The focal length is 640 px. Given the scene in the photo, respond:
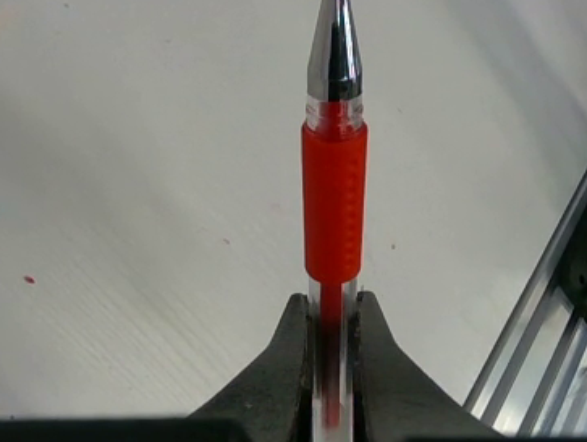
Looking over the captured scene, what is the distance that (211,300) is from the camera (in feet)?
0.908

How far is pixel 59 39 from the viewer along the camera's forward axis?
0.263 m

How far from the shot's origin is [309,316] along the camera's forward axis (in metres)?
0.123

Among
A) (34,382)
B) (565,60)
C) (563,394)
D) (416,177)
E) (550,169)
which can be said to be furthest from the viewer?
(565,60)

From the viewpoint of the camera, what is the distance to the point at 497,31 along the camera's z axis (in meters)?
0.420

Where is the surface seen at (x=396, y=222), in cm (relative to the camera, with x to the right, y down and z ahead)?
(5.7, 0.1, 34.2)

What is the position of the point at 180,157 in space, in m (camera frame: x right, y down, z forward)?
(-0.049, -0.027, 0.281)

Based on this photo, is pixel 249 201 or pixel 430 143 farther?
pixel 430 143

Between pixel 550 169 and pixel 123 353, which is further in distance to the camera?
pixel 550 169

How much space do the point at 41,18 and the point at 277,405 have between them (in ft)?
0.747

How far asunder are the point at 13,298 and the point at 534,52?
371 millimetres

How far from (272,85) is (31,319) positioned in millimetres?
154

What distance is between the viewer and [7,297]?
0.236 m

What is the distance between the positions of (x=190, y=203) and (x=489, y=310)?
0.193m

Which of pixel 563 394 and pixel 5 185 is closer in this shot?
pixel 5 185

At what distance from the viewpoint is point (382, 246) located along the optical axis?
0.333 meters

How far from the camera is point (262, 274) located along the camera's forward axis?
293 millimetres

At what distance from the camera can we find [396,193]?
34.5 cm

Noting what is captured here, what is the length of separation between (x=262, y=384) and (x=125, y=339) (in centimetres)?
17.5

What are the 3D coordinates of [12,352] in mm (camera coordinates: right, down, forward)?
(-100, 47, 233)

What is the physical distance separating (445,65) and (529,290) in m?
0.150

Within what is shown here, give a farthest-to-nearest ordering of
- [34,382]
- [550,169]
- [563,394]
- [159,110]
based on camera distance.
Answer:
1. [550,169]
2. [563,394]
3. [159,110]
4. [34,382]

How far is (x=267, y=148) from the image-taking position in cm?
30.6
